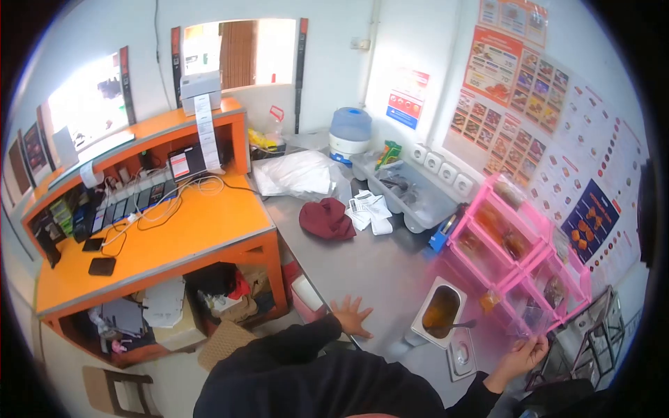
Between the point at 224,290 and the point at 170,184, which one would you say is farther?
the point at 224,290

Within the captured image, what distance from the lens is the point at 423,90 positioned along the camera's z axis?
0.788 meters

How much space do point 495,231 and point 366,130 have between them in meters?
0.829

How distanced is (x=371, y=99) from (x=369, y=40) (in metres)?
0.370

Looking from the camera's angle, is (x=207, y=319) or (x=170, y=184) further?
(x=207, y=319)

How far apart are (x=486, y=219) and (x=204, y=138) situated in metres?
1.174

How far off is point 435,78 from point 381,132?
47.4 centimetres

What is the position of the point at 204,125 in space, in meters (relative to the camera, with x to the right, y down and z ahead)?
(-0.480, -0.342, 0.687)

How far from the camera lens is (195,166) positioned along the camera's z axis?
0.845 m

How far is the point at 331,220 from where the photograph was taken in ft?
2.467

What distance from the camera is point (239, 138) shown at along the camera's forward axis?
0.829m

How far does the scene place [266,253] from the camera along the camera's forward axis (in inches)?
31.55

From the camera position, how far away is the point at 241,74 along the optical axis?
2.034 metres

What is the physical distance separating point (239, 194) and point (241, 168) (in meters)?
0.120

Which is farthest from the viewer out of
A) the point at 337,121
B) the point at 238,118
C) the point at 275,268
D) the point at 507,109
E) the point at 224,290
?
the point at 224,290

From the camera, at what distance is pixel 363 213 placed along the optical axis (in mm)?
830

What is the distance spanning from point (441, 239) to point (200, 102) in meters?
1.094

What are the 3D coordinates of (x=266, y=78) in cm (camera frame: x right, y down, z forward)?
(-73.3, -159.7, 212.0)

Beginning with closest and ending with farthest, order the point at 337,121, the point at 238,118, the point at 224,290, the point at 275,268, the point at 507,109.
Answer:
the point at 507,109, the point at 238,118, the point at 275,268, the point at 337,121, the point at 224,290

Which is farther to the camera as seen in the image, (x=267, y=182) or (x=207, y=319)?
(x=207, y=319)

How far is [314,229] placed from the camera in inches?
28.83

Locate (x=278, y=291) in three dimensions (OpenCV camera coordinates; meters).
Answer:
(-0.266, 0.421, 1.073)

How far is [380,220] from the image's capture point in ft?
2.596
